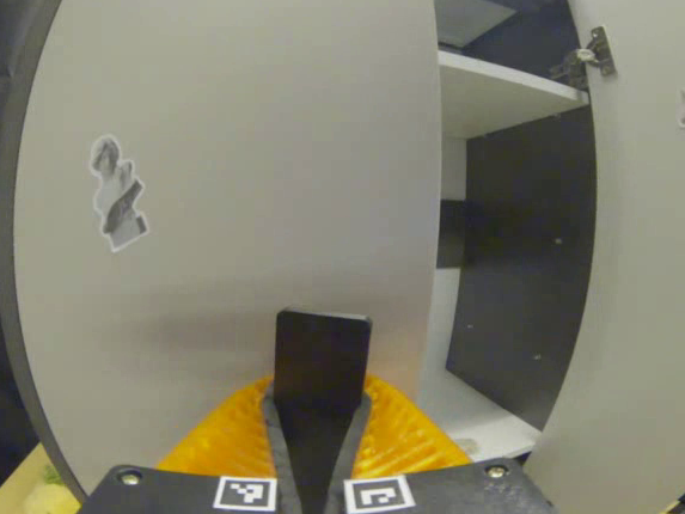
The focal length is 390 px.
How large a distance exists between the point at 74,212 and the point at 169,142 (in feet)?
0.197

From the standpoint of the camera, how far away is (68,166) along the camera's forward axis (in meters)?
0.141

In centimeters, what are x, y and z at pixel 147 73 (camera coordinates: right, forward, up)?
(-9.3, 14.5, 9.6)

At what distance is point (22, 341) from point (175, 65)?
0.605 ft

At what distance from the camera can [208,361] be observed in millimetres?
175

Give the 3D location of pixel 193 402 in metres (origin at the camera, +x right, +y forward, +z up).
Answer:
(-0.074, 0.176, -0.089)

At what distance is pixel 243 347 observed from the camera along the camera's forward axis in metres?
0.178

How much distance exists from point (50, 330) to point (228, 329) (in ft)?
0.311

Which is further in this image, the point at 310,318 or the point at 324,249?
the point at 324,249

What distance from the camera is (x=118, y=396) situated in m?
0.165

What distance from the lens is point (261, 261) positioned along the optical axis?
17.4cm

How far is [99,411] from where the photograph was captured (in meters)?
0.163

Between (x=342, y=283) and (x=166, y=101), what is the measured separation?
131 millimetres

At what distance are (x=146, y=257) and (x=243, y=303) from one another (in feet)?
0.168

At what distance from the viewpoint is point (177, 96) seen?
0.151 metres

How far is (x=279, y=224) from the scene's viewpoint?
0.174 metres

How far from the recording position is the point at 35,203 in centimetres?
13.9

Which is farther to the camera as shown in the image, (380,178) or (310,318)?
(380,178)

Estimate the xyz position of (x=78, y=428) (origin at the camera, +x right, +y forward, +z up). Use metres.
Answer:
(-0.144, 0.161, -0.122)

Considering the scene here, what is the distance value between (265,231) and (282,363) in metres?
0.071
